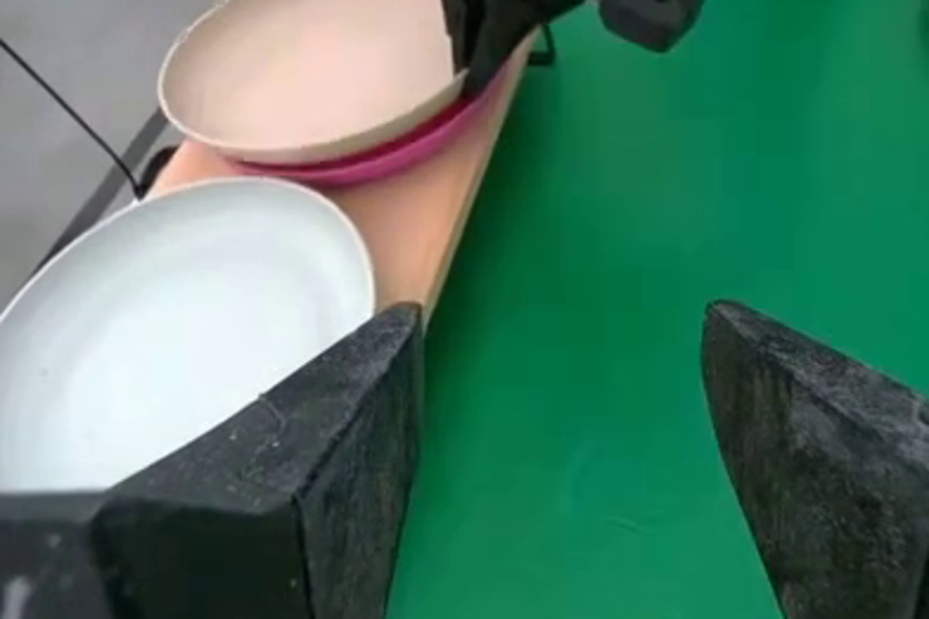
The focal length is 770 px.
Which is the closer one to the gripper tips, the beige plate at column 314, row 67 or the magenta plate at column 420, row 150? The magenta plate.
